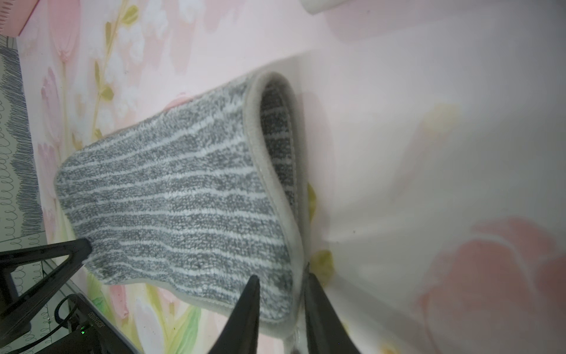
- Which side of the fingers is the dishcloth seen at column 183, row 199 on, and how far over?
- left: 6.4 centimeters
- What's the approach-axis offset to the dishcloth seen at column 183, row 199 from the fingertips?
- about 4.6 centimeters
